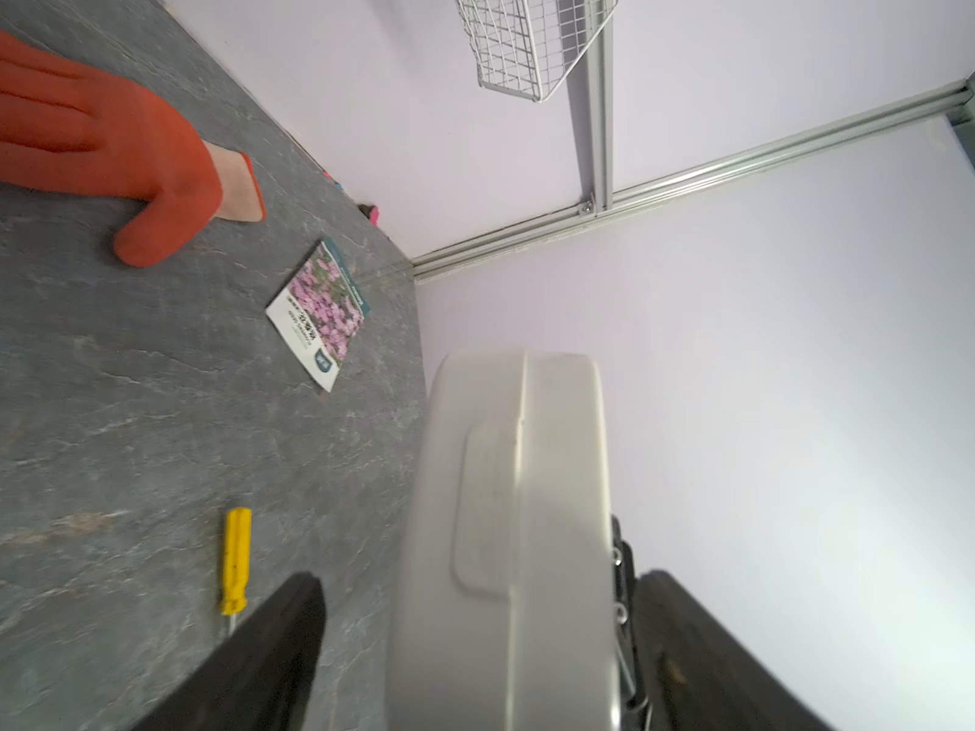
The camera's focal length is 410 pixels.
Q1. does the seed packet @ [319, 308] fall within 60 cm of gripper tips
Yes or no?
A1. Yes.

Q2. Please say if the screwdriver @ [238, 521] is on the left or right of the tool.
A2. Left.

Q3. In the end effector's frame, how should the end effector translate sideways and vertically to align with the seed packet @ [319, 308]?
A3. Left: 18.0 cm and down: 7.8 cm.

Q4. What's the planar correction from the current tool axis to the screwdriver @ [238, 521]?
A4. Left: 17.8 cm and down: 15.5 cm.

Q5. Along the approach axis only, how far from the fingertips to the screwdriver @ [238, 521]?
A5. About 16.5 cm.

